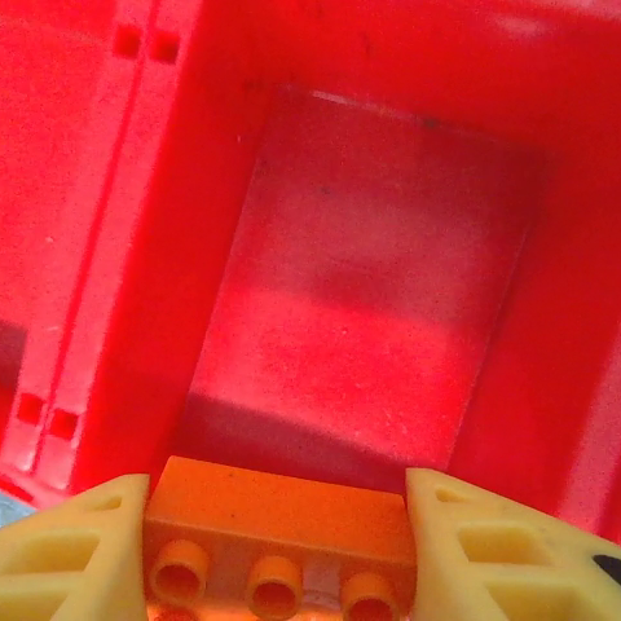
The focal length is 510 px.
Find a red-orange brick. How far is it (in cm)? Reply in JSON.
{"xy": [281, 511], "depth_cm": 7.9}
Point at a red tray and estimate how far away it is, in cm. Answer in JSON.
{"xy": [101, 259], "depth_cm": 11.6}
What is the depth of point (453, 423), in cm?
17.6
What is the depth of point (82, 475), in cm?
12.5
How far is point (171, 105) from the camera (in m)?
0.113
